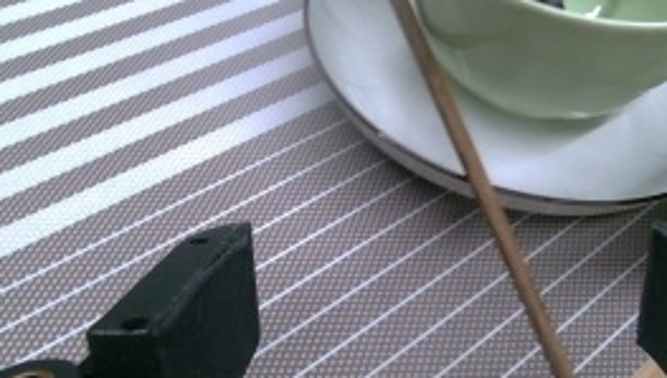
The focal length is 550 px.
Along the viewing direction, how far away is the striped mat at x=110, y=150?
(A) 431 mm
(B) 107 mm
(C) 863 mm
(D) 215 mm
D
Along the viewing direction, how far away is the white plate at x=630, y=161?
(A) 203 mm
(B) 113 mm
A
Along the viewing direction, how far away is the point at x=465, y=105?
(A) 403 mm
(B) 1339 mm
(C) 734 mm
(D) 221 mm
D
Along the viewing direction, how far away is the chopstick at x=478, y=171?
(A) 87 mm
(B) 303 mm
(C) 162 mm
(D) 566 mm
C
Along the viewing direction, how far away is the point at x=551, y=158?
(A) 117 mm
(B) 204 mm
B
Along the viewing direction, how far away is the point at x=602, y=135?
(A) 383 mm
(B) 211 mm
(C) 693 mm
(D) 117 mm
B
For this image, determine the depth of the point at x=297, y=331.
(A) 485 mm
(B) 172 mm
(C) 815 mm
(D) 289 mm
B
